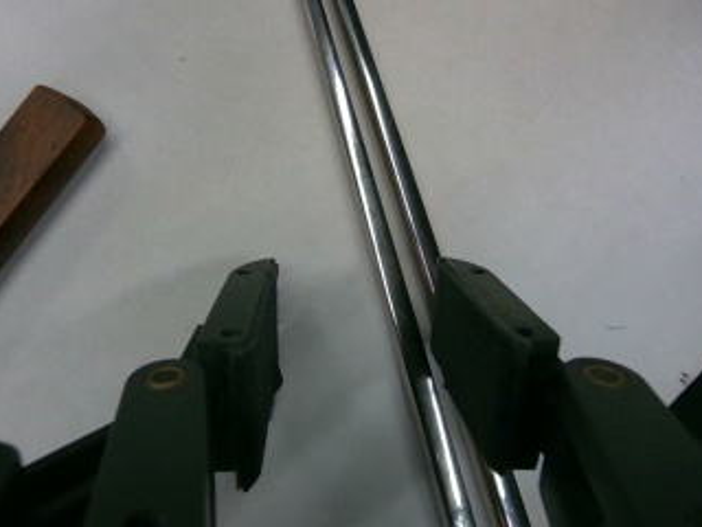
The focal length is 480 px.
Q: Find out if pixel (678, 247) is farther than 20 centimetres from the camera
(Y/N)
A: N.
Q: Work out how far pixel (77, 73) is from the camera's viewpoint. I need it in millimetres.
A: The depth is 109 millimetres.
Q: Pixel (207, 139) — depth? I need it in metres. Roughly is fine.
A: 0.11 metres.
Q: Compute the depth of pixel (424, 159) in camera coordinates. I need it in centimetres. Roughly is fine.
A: It's 12 centimetres away.
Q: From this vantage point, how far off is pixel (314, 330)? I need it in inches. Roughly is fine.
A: The depth is 4 inches.
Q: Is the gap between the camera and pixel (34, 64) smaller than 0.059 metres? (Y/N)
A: N.
